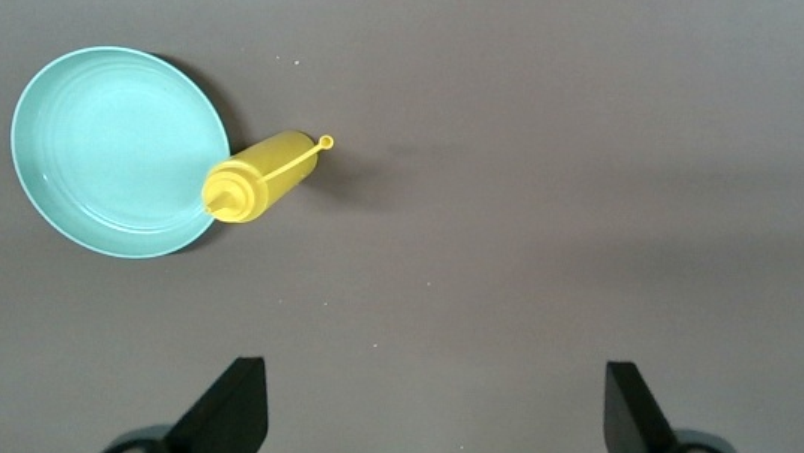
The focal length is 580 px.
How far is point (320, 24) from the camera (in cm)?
52.8
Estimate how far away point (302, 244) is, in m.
0.574
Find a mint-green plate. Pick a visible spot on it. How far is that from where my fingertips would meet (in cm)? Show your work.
Where the fingertips would meet: pixel (441, 374), depth ≈ 16.4 cm
Mint-green plate: pixel (118, 139), depth ≈ 54.5 cm
Forward = object depth − fingertip depth = 54.5 − 16.4 = 38.1 cm
Right of the fingertips ≈ -33.2 cm
Down from the fingertips ≈ -8.3 cm
Distance = √(forward² + right² + down²) = √(38.1² + (-33.2)² + (-8.3)²) = 51.2 cm
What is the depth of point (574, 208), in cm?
56.7
